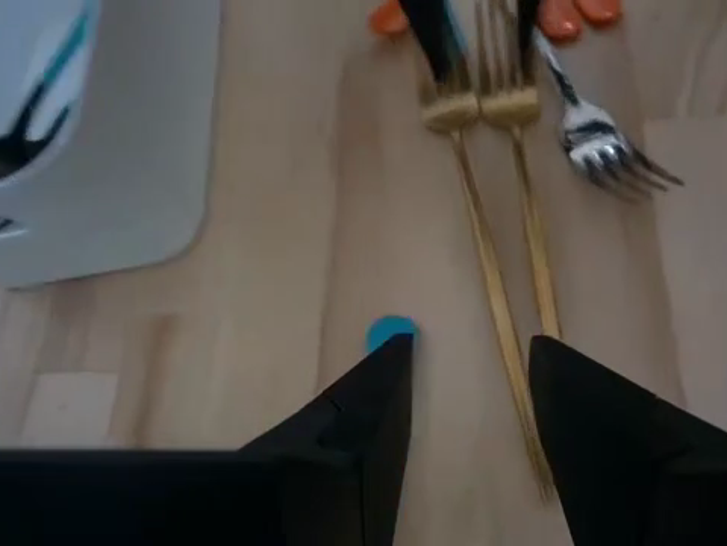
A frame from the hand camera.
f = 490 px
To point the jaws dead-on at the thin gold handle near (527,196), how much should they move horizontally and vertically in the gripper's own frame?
About 29 millimetres to the right and 16 millimetres up.
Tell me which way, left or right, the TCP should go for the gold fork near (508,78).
I'd say right.
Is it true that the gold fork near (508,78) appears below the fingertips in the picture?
No.
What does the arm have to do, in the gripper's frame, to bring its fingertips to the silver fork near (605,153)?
The fingertips need to go 62 millimetres to the right, 33 millimetres up and 119 millimetres forward.
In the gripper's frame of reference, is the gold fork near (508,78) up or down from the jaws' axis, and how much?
I'd say 65 millimetres up.
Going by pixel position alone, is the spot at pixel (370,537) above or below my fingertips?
In the photo, the spot at pixel (370,537) is below the fingertips.
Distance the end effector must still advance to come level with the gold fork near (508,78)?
Approximately 151 millimetres.
